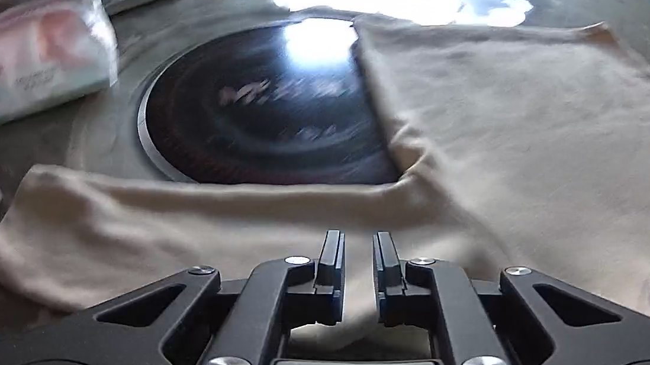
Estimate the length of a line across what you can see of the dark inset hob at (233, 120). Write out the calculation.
Actual span ≈ 15.4 cm
Edge pixels: (146, 135), (369, 97)
Span in pixels = √((369 − 146)² + (135 − 97)²) = 226 px
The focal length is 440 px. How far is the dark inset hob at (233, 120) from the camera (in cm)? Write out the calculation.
Distance = focal length × actual span / span in pixels = 440 × 15.4 / 226 = 30.0 cm
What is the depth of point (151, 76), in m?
0.313
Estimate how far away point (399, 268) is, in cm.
11.5
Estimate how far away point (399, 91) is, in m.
0.310
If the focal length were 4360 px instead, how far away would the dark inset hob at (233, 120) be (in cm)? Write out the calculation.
Distance = focal length × actual span / span in pixels = 4360 × 15.4 / 226 = 297.1 cm
